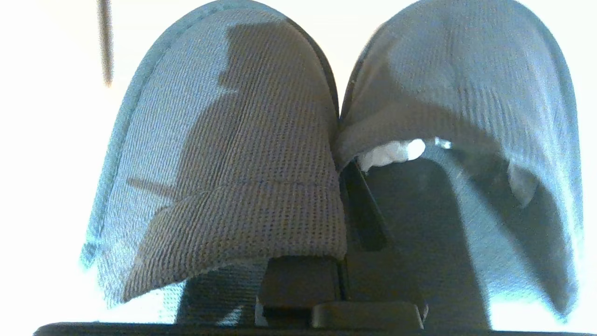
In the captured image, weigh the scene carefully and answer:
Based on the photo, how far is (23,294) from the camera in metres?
0.492

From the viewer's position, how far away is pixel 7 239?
1.562 feet

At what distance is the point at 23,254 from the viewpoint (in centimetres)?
47.5

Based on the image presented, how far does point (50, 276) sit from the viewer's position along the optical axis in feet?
1.545

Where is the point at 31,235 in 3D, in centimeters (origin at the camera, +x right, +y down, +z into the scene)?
(-41.8, 10.4, 46.4)

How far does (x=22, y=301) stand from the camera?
496 millimetres

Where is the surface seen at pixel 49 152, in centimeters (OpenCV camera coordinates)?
(-36.1, -2.2, 43.1)

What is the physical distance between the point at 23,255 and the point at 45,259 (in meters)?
0.043

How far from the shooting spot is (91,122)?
0.408 meters

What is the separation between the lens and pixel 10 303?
1.654 feet

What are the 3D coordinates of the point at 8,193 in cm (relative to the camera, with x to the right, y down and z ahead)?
(-44.9, 3.9, 46.0)

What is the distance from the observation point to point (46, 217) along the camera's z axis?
1.483 feet

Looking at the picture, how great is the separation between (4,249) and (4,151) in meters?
0.162

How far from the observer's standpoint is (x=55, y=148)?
42.8cm

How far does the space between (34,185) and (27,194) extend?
0.070ft
